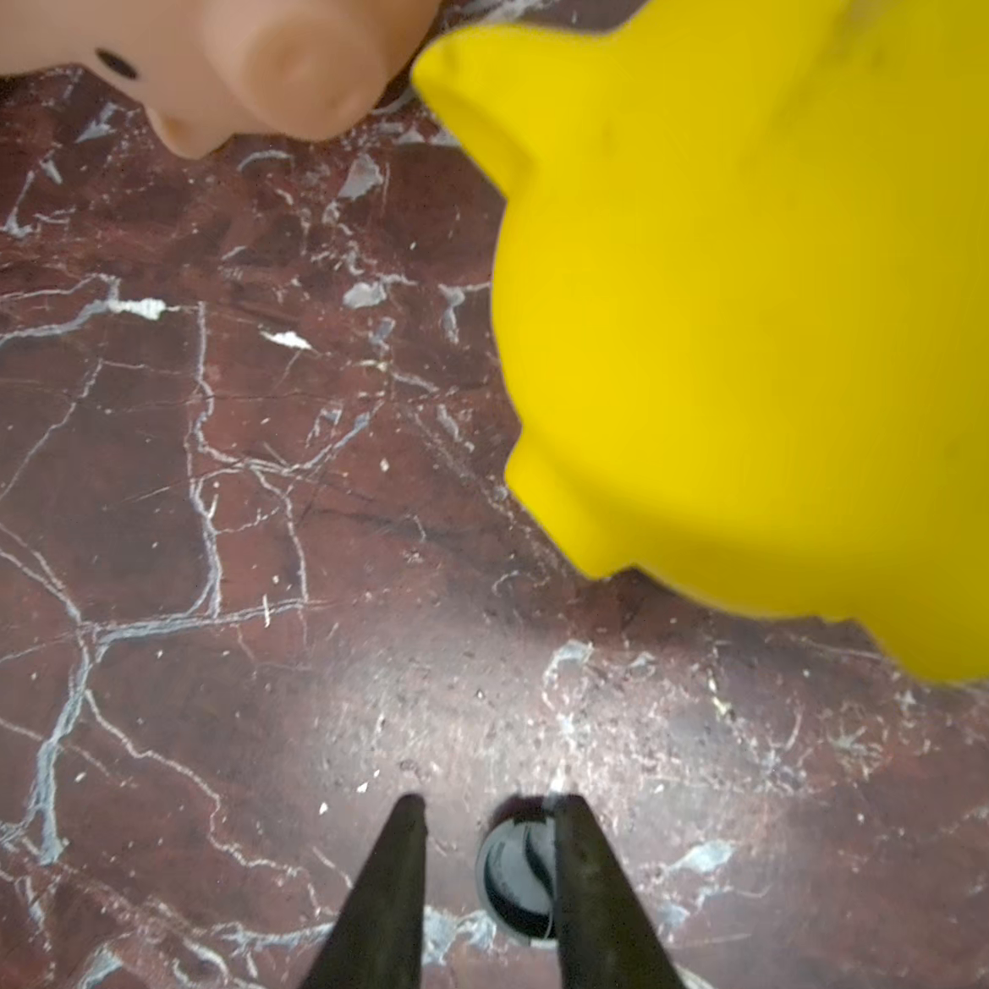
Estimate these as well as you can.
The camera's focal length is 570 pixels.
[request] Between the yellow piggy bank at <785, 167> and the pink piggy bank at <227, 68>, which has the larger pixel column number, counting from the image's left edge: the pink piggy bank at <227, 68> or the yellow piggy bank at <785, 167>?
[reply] the yellow piggy bank
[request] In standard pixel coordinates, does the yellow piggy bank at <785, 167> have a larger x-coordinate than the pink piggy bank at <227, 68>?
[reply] yes
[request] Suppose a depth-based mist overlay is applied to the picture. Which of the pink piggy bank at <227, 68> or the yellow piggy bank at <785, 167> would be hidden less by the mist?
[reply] the yellow piggy bank
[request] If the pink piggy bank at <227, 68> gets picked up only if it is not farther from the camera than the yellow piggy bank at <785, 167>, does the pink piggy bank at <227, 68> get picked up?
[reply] no
